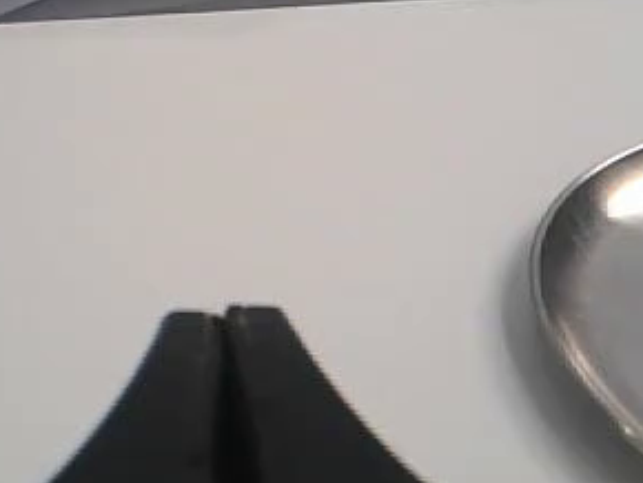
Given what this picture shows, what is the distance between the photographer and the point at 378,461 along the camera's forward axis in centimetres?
8.5

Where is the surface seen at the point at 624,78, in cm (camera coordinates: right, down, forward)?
(15.1, -8.2, 56.2)

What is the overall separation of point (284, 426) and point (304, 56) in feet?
1.726

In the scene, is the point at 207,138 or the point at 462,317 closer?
the point at 462,317

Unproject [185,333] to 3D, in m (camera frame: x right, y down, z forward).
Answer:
(-0.014, 0.009, 0.110)

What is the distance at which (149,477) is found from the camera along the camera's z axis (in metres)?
0.082

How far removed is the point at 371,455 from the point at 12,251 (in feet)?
1.315

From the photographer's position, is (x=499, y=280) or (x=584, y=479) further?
(x=499, y=280)

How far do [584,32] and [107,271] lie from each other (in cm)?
30.8

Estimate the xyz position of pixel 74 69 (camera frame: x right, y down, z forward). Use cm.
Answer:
(-14.0, -9.7, 60.4)

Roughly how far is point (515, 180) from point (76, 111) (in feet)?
0.749

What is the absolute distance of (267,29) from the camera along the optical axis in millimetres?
636

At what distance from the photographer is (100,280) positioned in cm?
44.4

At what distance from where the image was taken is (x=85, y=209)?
0.486 meters

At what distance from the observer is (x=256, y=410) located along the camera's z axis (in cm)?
9.5

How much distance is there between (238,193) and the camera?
49.4cm

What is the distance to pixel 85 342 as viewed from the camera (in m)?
0.413

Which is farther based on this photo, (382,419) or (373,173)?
(373,173)

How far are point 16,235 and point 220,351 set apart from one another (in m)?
0.387

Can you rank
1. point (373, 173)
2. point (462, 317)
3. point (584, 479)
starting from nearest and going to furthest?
point (584, 479)
point (462, 317)
point (373, 173)

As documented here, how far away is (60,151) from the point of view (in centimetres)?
52.9

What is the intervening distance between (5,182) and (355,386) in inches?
8.51

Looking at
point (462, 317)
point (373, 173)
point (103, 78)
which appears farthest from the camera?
point (103, 78)
